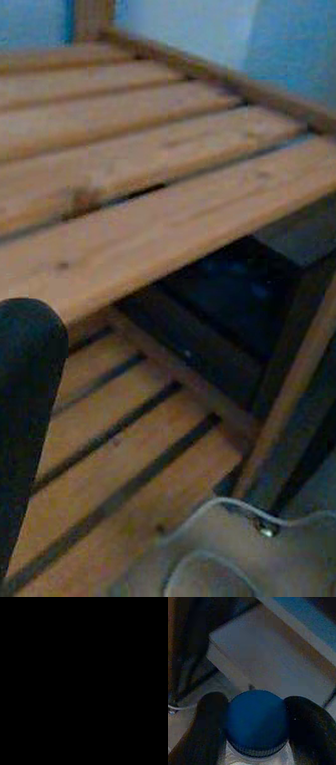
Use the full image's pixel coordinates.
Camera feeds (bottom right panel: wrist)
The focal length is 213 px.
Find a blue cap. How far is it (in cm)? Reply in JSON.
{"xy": [256, 720], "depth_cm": 8.7}
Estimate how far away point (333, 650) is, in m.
0.172
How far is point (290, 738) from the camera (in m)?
0.090
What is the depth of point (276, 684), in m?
0.456
